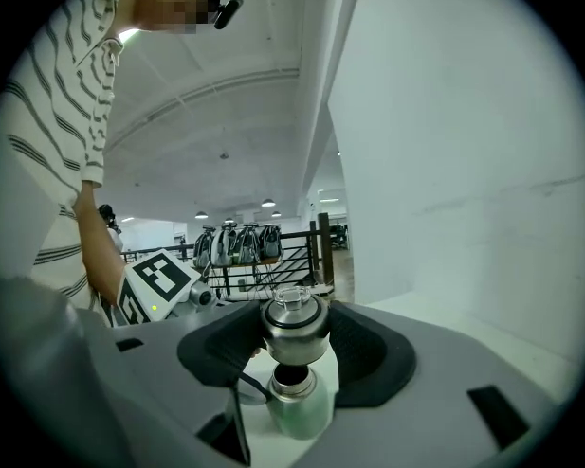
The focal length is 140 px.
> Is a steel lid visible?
yes
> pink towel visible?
no
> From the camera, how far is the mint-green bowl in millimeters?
This photo doesn't show any mint-green bowl.
